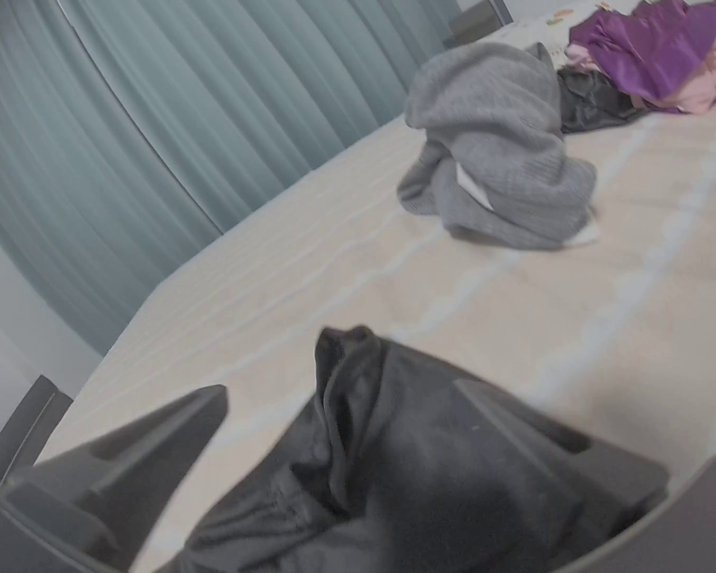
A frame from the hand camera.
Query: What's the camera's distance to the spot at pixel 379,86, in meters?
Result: 1.087m
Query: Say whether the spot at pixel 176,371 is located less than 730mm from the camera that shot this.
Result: yes
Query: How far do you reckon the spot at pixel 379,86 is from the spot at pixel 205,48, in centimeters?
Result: 85.0cm
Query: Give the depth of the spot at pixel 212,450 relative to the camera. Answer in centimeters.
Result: 17.5cm
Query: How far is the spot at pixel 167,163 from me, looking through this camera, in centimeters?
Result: 108.2cm
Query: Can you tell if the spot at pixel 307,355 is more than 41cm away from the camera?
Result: no
